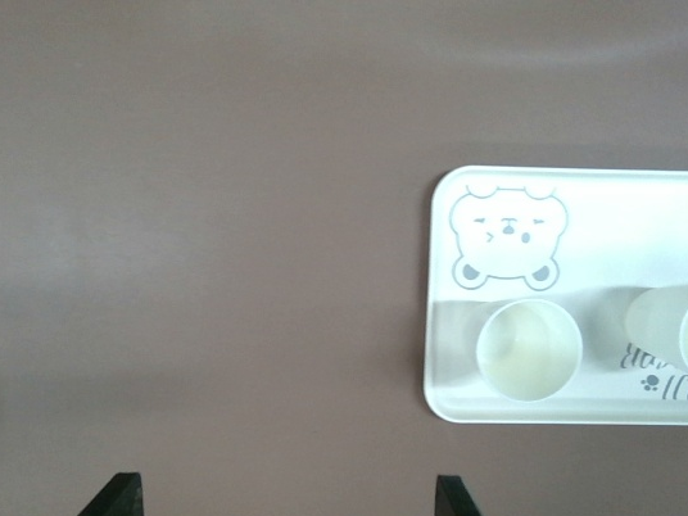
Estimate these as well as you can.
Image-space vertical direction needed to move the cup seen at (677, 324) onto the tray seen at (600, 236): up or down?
Up.

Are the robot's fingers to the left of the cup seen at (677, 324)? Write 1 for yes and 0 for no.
1

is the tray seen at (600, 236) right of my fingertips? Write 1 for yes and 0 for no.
1

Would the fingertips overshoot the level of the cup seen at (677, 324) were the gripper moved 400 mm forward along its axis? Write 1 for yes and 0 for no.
1

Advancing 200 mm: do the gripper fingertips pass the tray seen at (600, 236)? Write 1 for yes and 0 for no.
0

